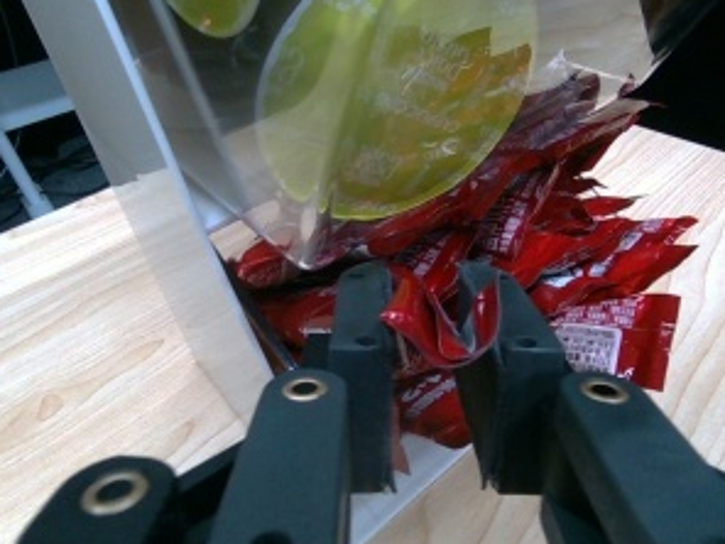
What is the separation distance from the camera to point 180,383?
253 mm

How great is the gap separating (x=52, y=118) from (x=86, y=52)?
84.37 inches

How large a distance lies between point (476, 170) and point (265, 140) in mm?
53

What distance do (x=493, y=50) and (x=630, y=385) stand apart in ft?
0.20

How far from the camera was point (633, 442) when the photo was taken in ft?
0.20

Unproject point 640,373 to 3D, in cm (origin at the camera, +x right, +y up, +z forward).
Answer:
(6.6, -2.4, 12.5)

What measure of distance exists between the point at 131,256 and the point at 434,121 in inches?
11.24

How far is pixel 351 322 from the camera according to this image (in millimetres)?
85

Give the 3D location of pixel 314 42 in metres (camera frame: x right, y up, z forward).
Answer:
(-0.007, 0.033, 0.076)

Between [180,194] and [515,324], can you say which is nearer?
[515,324]

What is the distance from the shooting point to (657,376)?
12.3 cm

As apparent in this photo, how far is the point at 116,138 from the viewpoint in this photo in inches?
5.81

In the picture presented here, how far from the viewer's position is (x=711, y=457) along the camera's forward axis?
201mm

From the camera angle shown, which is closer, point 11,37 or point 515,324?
point 515,324

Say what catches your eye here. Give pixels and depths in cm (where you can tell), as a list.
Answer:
- clear wall (155, 229)
- crumpled red packet (439, 327): 9.2 cm
- yellow lid (402, 94): 8.7 cm

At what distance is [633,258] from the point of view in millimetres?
150

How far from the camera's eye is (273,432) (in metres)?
0.06

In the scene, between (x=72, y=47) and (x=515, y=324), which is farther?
(x=72, y=47)
